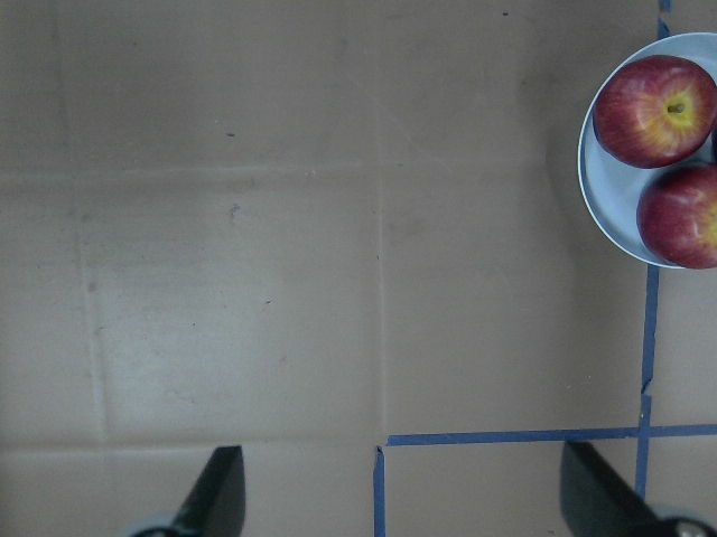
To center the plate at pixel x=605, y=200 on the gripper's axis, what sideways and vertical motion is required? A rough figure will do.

Move the gripper 18cm right and 9cm up.

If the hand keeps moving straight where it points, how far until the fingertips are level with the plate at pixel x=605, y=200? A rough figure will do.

Approximately 27cm.

